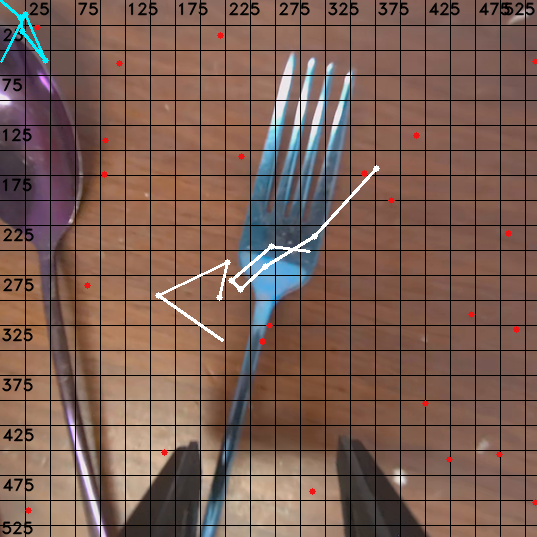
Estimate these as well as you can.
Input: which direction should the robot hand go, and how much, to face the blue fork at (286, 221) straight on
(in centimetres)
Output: right 1.1 cm / up 5.6 cm
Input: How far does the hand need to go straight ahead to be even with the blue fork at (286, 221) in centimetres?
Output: about 3.3 cm
